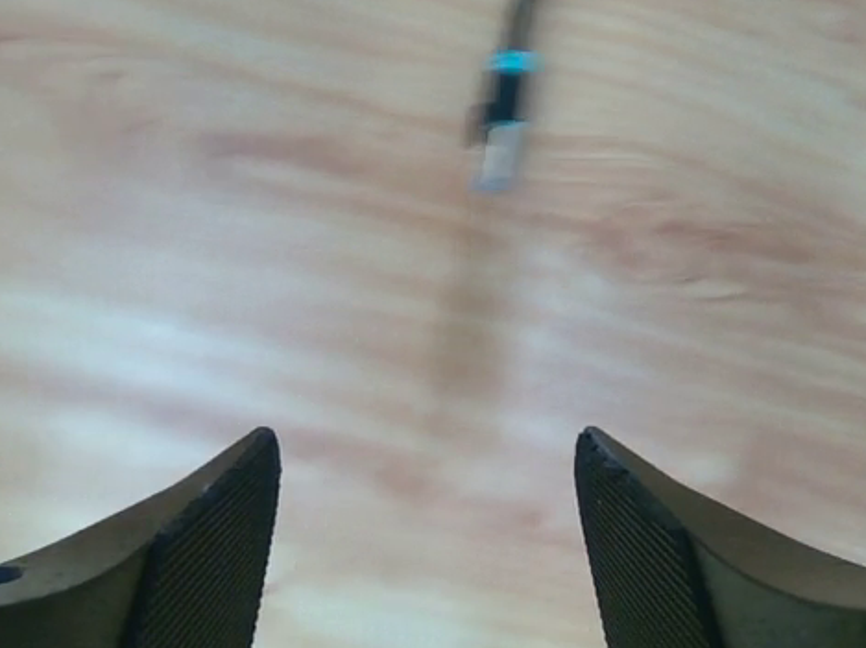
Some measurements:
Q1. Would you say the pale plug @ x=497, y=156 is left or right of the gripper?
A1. Right.

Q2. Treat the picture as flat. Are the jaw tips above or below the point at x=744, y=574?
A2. Above.

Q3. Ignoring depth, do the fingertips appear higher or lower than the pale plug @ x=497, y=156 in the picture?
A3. Lower.

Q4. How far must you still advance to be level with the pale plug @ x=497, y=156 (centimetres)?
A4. 12.3 cm.

